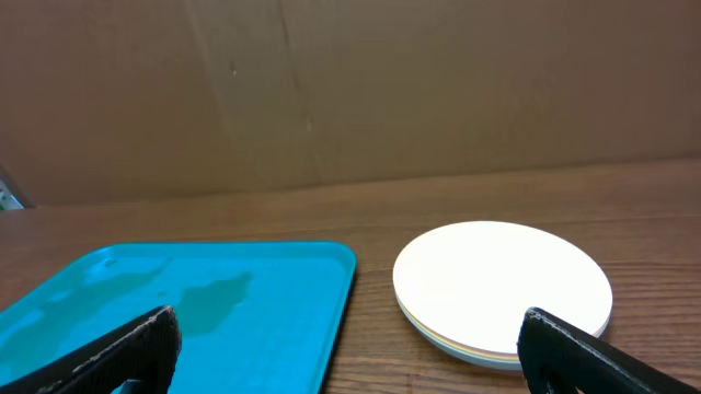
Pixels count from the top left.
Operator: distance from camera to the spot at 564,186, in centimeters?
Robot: 51.1 cm
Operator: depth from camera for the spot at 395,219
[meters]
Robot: 0.504 m
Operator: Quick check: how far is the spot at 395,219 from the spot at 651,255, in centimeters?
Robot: 28.2 cm
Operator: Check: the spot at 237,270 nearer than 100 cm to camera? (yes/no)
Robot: yes
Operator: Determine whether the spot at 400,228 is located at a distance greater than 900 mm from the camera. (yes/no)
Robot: no
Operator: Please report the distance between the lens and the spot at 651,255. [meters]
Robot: 0.357 m
